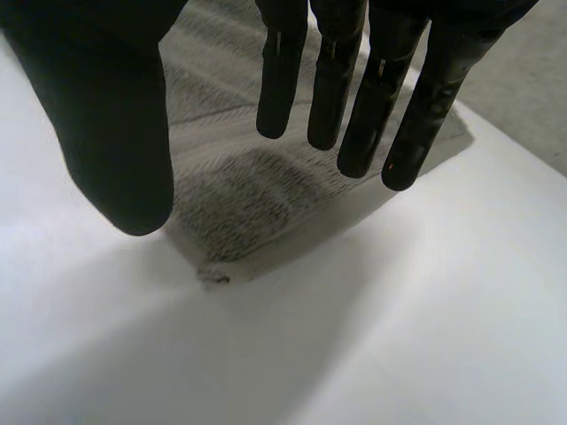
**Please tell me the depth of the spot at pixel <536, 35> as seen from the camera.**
The spot at pixel <536, 35> sits about 49.6 cm away.

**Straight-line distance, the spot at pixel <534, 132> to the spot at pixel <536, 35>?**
Around 13.7 cm, point to point.

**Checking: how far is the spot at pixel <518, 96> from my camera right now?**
The camera is 52.9 cm from the spot at pixel <518, 96>.

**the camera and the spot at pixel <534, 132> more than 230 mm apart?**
Yes.

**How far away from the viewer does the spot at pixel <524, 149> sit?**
Maybe 54.2 cm.

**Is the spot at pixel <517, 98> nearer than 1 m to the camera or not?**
Yes.

